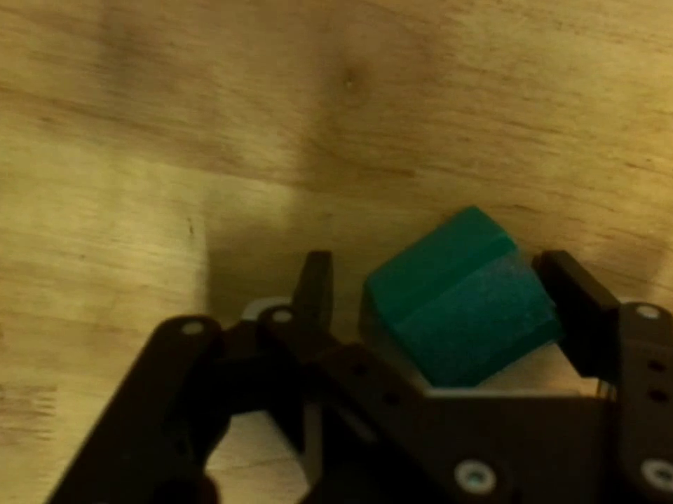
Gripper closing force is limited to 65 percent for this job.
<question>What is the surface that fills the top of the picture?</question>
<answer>A wooden surface</answer>
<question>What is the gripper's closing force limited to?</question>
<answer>The closing force is limited to 65 percent.</answer>
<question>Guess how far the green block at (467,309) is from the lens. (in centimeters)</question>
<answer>13.8 cm</answer>
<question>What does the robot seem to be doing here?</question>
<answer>Picking up or placing a block</answer>
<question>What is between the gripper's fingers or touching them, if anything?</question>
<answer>A green block</answer>
